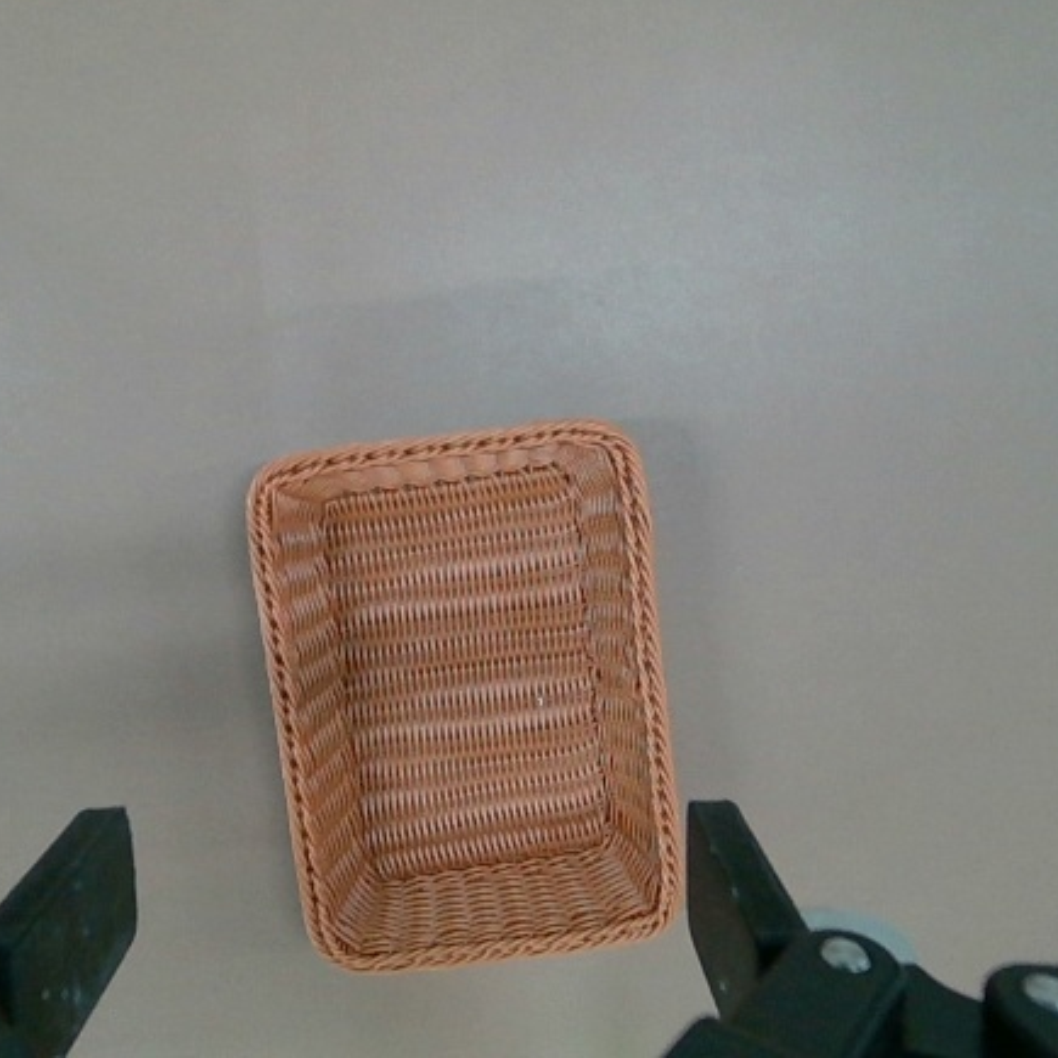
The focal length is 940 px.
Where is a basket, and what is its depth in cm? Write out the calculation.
Location: (458, 584)
Endpoints: (438, 438), (502, 957)
Apparent size = √((502 - 438)² + (957 - 438)²) = 523 px
Physical size ≈ 33.6 cm
Depth = focal length × physical size / apparent size = 940 × 33.6 / 523 = 60.4 cm
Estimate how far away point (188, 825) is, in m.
0.659
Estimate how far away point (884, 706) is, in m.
0.645
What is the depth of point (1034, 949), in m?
0.659
